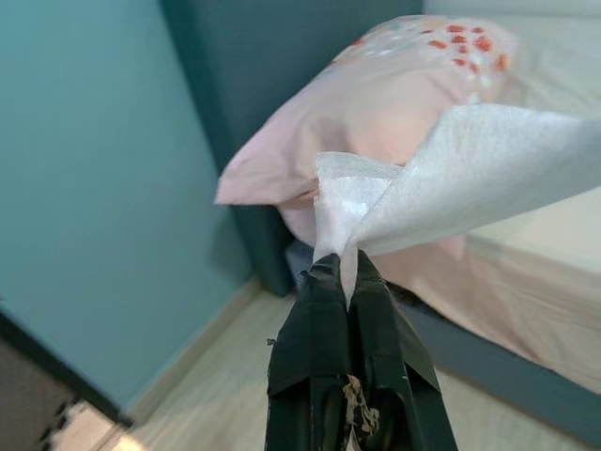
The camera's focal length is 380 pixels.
What depth does the camera see the white tissue at (452,178) at?
(a) 28 cm
(b) 8 cm
(c) 15 cm
(b) 8 cm
depth from camera for the surface at (359,51)
(a) 15 cm
(b) 67 cm
(c) 143 cm
(d) 32 cm
(b) 67 cm
How far off is the surface at (353,27) from whoever took this picture?
(a) 14 cm
(b) 25 cm
(c) 45 cm
(d) 83 cm
(d) 83 cm
